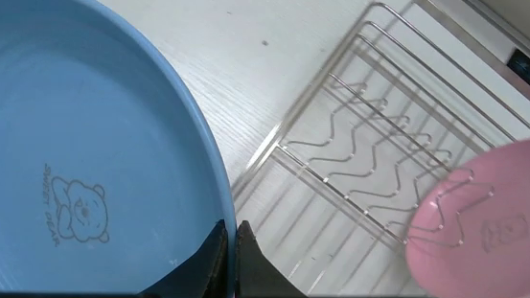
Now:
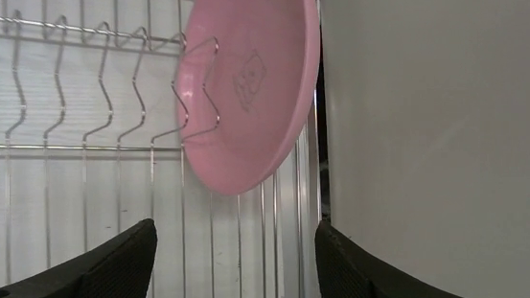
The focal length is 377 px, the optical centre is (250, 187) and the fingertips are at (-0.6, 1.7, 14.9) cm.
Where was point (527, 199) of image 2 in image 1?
out of view
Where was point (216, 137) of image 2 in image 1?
[437, 252]
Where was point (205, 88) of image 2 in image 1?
[459, 215]
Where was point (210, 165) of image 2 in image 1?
[422, 268]
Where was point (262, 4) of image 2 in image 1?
out of view
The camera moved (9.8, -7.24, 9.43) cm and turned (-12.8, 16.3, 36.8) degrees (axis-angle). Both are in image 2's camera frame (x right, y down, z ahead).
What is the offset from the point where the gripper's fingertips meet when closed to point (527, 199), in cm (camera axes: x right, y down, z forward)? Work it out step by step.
Match in image 1: out of view, so can't triangulate
Depth by eye ~ 28.1 cm
Right of the camera ~ 21.0 cm
Down from the camera ~ 0.9 cm
Offset = (right, down, depth) - fingertips = (21.0, 0.9, 28.1) - (-0.6, 1.7, 14.9) = (21.6, -0.8, 13.2) cm
Is that point where the fingertips would close? no
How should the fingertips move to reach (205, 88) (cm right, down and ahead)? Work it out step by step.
Match in image 1: (459, 215)
Lens distortion: small
With the camera's turn undone = (459, 215) rotated by (12.8, -16.3, -36.8) degrees = (298, 45)
Shift in x = 298 - 205 = 93 px
Pixels from centre = 298 - 250 = 48 px
Depth = (focal length * move right - pixels from centre * move ahead) / shift = (377 * 9.8 - 48 * 9.43) / 93 = (3694.6 - 452.64) / 93 = 3241.96 / 93 = 34.9 cm
Right of the camera = (x - centre x) * depth / focal length = (205 - 250) * 34.9 / 377 = -4.2 cm
Down from the camera = (y - centre y) * depth / focal length = (88 - 187) * 34.9 / 377 = -9.2 cm
Offset = (right, down, depth) - fingertips = (-4.2, -9.2, 34.9) - (-0.6, 1.7, 14.9) = (-3.6, -10.9, 20.0) cm
Is that point where the fingertips would close? no
